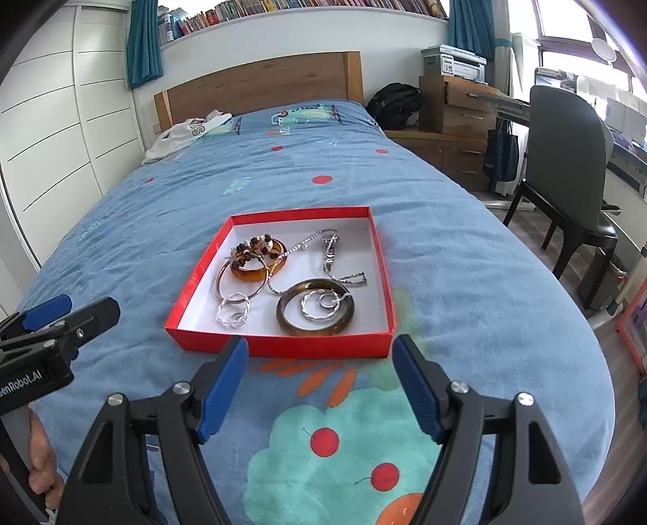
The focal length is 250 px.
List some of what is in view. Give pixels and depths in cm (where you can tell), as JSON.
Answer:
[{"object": "amber bangle", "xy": [253, 275]}, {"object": "grey chair", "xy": [566, 162]}, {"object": "bed", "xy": [465, 259], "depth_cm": 27.0}, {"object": "silver watch", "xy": [332, 250], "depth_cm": 31.2}, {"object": "dark brown bangle", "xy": [316, 325]}, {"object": "red box", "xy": [283, 346], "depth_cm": 19.0}]

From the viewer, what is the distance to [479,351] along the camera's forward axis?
0.179 m

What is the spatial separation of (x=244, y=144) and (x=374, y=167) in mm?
640

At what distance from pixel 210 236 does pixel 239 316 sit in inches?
7.12

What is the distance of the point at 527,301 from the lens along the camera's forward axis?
0.686 feet

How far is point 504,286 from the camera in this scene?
231mm

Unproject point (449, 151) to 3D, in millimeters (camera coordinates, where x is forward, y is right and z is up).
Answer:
(1366, 871, 813)

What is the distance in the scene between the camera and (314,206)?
0.404 m

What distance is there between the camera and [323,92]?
1.397 meters

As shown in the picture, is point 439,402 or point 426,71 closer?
point 439,402

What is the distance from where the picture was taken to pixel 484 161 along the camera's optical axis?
1.223m

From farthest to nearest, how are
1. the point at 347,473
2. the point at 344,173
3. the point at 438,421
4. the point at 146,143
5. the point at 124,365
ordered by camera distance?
the point at 146,143 > the point at 344,173 > the point at 124,365 > the point at 347,473 > the point at 438,421

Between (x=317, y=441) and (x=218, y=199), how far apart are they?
48.4 cm

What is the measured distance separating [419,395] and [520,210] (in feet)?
6.489

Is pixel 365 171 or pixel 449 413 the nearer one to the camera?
pixel 449 413

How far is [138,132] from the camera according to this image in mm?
1419

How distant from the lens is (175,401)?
2.48 inches

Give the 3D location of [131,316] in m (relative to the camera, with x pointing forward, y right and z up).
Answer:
(0.254, -0.247, -0.058)
